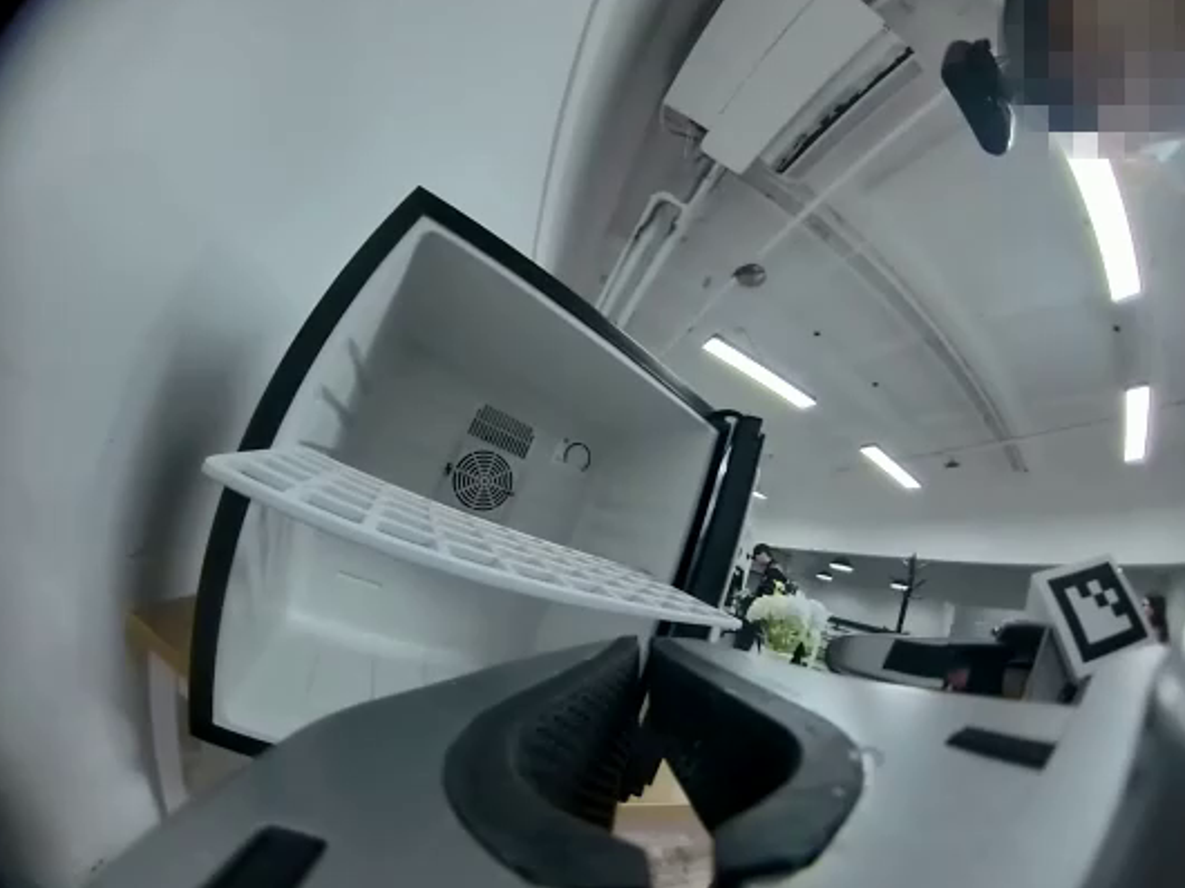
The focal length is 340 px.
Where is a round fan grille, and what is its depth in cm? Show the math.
Location: (481, 484)
Endpoints: (452, 480), (513, 480)
Apparent span = 513 − 452 = 61 px
Physical span ≈ 6.7 cm
Distance = focal length × physical span ÷ apparent span = 340 × 6.7 ÷ 61 = 37.3 cm
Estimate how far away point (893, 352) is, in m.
2.50
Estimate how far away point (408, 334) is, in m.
0.28
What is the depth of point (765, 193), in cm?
174.8
